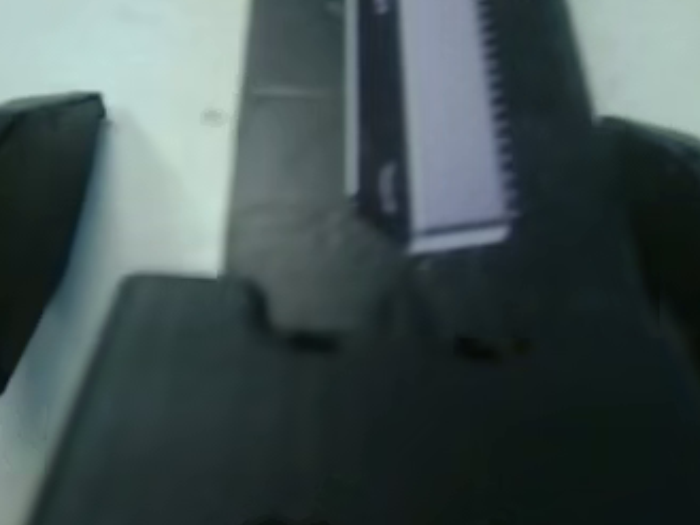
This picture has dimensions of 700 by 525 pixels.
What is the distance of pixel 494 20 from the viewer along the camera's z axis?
4.03 inches

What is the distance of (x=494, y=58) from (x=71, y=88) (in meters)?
0.081

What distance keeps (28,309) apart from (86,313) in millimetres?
13

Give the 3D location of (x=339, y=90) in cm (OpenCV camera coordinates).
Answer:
(-0.2, -2.7, 9.5)

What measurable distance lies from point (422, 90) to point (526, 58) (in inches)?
0.76

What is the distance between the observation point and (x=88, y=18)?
0.412 ft

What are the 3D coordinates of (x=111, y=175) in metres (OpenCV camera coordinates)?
(-0.043, -0.016, 0.112)

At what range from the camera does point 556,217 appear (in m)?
0.087

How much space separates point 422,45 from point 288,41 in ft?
0.072

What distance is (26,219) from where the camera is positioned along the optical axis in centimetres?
8.7

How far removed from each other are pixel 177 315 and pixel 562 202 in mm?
57

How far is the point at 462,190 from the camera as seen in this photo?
8.8 centimetres

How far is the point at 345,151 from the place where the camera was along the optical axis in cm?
9.0

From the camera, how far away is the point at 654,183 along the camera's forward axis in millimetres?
91

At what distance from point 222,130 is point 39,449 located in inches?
2.35

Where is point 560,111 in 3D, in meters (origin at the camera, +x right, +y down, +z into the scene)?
(0.033, -0.023, 0.095)

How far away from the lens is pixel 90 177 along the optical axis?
0.359 ft

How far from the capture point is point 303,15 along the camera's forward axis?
10.1cm
